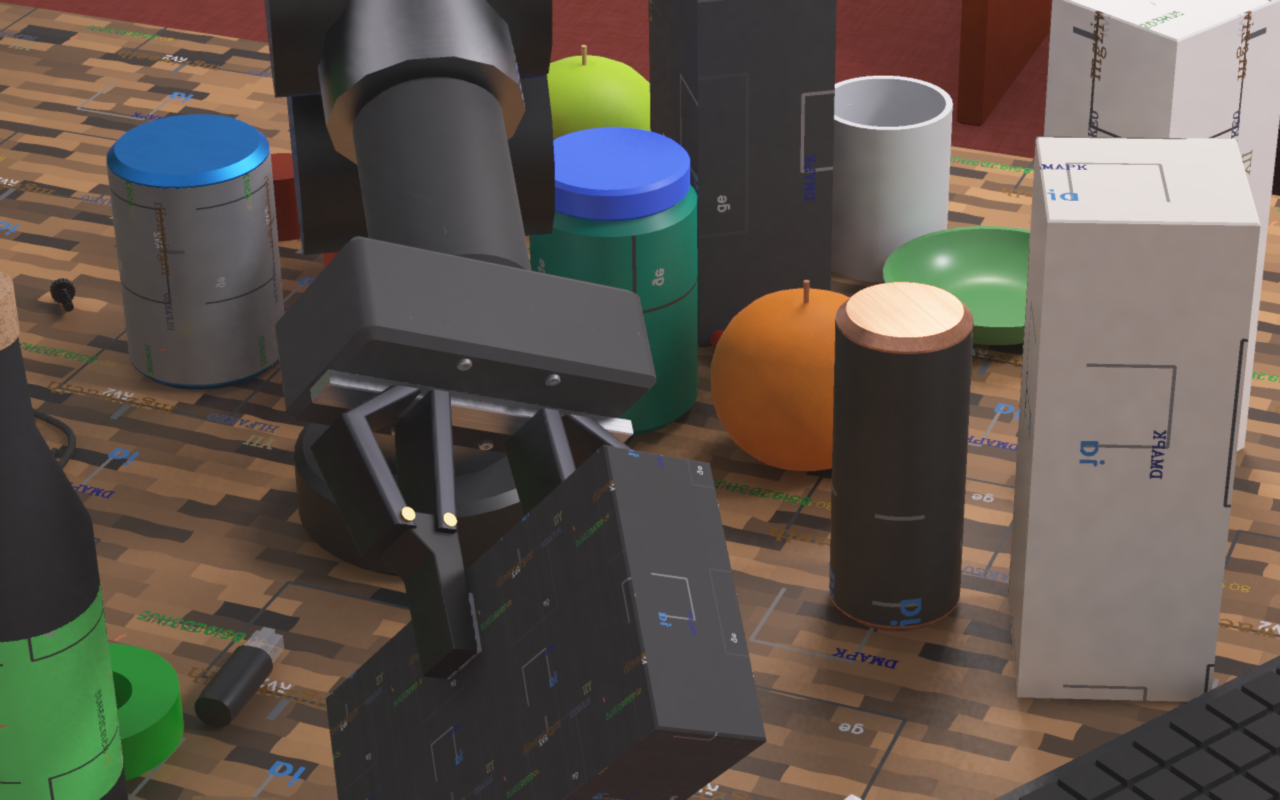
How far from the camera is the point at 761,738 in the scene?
0.81 meters

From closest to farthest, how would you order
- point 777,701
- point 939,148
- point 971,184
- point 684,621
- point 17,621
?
point 684,621 < point 17,621 < point 777,701 < point 939,148 < point 971,184

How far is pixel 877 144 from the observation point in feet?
4.46

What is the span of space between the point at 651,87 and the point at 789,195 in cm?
11.1

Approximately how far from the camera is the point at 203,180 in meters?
1.26

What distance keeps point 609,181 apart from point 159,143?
0.22 metres

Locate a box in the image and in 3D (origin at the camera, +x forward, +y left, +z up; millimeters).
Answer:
(572, 657), at (830, 20, -76)

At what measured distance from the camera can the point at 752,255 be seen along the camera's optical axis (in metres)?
1.32

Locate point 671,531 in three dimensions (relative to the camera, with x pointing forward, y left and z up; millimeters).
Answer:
(830, -9, -39)

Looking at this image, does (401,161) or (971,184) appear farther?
(971,184)

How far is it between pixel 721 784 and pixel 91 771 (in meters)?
0.23

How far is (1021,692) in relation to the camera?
3.577 ft

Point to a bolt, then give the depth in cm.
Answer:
(63, 293), 138.1 cm

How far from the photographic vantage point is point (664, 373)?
125.4 cm

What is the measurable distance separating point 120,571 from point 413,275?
0.33 metres

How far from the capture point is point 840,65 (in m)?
3.43

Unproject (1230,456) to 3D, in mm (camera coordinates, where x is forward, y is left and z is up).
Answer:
(1032, -216, -21)

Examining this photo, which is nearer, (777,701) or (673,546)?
(673,546)

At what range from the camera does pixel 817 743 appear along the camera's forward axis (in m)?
1.07
